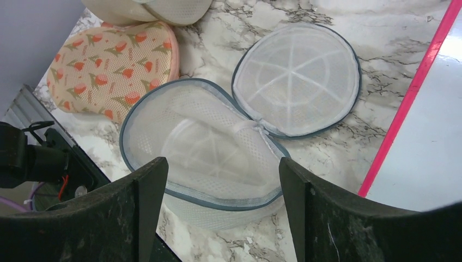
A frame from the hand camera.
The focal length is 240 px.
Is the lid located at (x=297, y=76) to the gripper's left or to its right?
I'd say right.
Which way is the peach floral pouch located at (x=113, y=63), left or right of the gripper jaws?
Left, that's it.
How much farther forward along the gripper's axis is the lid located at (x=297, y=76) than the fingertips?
I'd say 17.5 cm.
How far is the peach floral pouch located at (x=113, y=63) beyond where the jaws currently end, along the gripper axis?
Around 27.2 cm to go.
